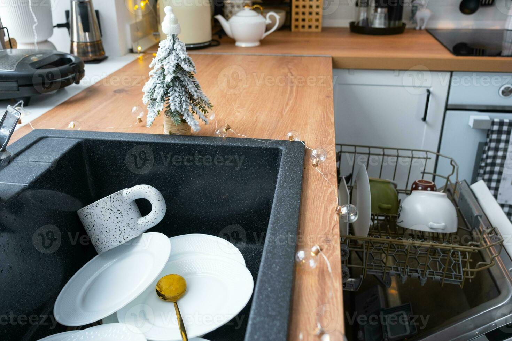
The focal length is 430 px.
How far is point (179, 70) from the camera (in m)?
0.815
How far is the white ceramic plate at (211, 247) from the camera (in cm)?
82.3
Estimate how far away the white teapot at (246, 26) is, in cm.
172.8
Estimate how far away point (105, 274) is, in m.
0.738
